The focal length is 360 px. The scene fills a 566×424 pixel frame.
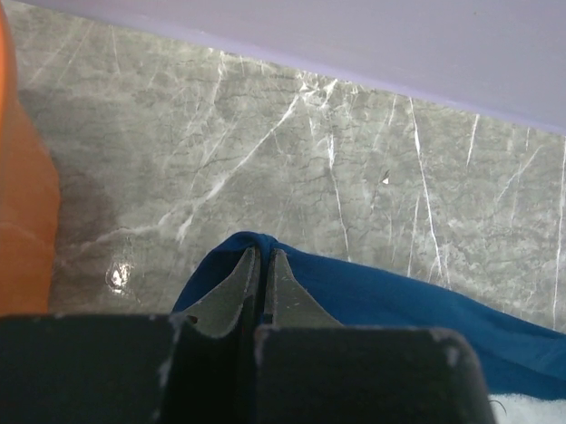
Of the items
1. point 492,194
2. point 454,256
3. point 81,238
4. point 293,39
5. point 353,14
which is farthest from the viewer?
point 492,194

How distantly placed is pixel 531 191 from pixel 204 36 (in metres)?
0.384

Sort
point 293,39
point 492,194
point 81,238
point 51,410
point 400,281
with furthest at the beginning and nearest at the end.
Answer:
point 492,194
point 400,281
point 293,39
point 81,238
point 51,410

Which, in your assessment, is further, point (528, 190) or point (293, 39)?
point (528, 190)

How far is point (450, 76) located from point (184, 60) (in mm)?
246

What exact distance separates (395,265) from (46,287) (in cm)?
26.9

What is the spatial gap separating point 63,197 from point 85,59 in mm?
104

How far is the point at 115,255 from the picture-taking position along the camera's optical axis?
0.799 feet

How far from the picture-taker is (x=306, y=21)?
0.889 feet

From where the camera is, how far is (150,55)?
0.904ft

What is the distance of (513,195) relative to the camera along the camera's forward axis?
390 mm

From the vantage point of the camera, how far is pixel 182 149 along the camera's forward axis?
27.2cm

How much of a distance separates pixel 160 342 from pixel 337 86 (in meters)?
0.332

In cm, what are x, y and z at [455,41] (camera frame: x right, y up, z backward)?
(14.1, 14.0, -28.8)

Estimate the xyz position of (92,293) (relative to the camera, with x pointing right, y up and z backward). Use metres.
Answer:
(-0.127, -0.054, -0.235)

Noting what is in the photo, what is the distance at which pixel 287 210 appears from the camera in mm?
294

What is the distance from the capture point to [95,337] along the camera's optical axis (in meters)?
0.032

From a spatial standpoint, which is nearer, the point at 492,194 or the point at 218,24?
the point at 218,24

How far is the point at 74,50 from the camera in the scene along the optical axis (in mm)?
257

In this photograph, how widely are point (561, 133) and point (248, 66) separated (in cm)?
39.9

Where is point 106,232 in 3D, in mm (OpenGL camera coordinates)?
(-122, -14, -244)

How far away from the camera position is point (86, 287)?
234 mm

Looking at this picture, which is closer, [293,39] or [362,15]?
[362,15]
